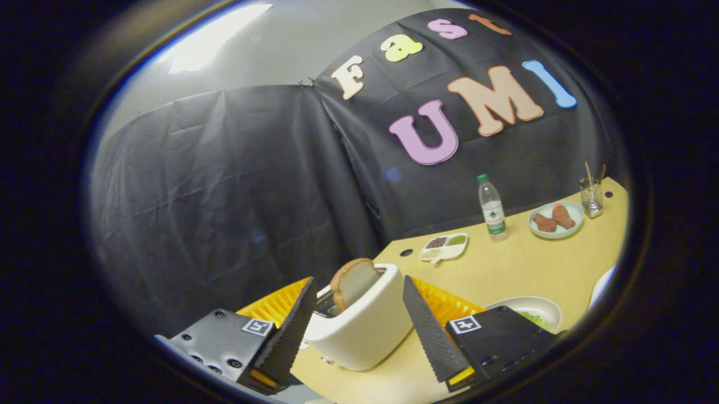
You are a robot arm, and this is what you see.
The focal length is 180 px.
Of pixel 505,246 and pixel 512,264, which one is farther from the camera?

I think pixel 505,246.

How far is it from pixel 362,187 over to pixel 512,264?

Roughly 90 cm.

Which is at a greater distance from the camera, pixel 256,218 or pixel 362,187?

That would be pixel 362,187.

Say whether pixel 268,325 sits closer to the lens than pixel 419,111 does.

yes

Tell me how far into the scene pixel 440,121 sits, measured from the camera.

It's 72 cm away.

